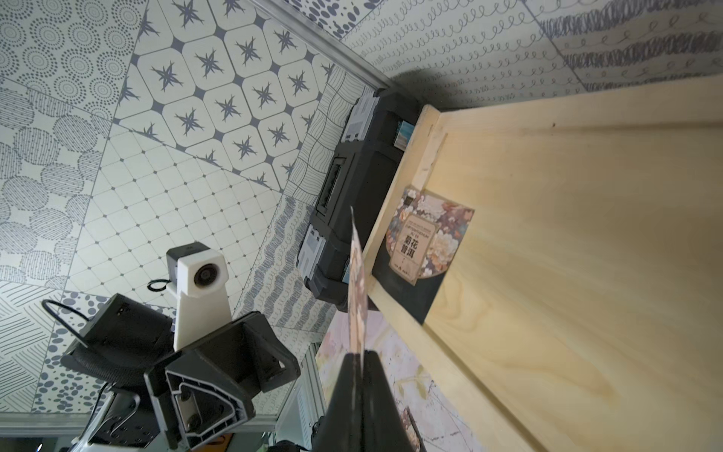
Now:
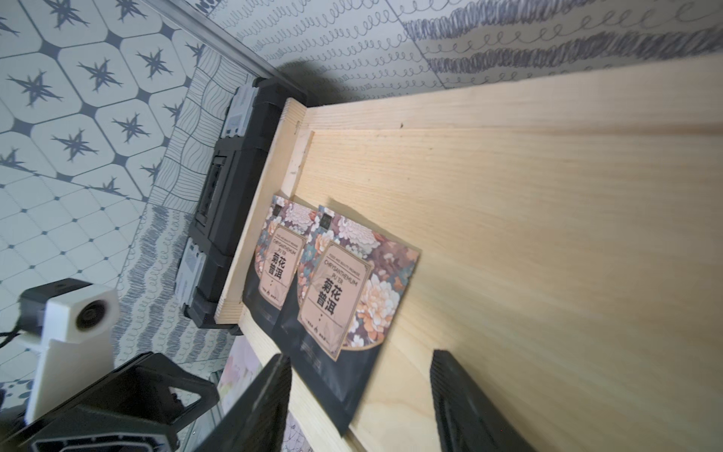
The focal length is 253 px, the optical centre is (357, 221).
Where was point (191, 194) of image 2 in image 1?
[312, 189]
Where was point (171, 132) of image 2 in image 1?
[304, 137]
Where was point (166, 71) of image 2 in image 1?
[305, 89]
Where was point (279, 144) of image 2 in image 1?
[414, 145]
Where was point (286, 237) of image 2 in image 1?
[418, 223]
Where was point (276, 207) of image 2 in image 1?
[407, 198]
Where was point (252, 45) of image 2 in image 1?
[373, 59]
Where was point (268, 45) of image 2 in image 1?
[388, 58]
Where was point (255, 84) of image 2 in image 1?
[376, 94]
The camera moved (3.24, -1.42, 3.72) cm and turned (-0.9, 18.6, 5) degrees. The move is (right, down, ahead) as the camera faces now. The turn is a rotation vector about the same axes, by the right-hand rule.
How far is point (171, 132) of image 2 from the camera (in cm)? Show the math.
Match in image 1: (304, 137)
Lens distortion: small
With the camera's turn undone = (304, 137) rotated by (0.9, -18.6, -5) degrees = (199, 130)
Disparity in x = 199 - 171 = 28 px
Pixels from centre = 199 - 357 = -158 px
Depth = (focal length * move right - pixels from centre * move ahead) / disparity = (253 * 3.24 - (-158) * 3.72) / 28 = (819.72 - (-587.76)) / 28 = 1407.48 / 28 = 50.3 cm
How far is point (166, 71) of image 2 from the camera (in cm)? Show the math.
Match in image 1: (305, 89)
Lens distortion: small, but non-square pixels can throw off triangulation
Estimated depth: about 46.7 cm
